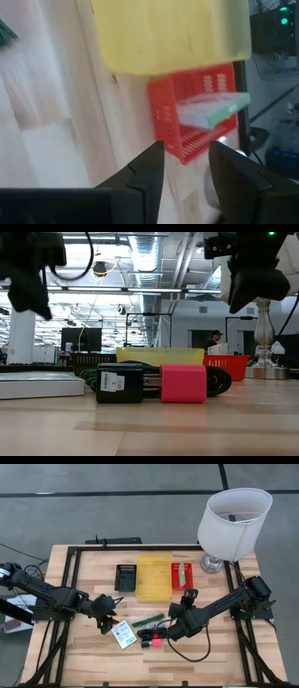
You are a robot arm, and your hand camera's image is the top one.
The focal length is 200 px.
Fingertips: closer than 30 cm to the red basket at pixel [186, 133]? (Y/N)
Y.
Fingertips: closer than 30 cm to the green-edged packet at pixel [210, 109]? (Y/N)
Y.
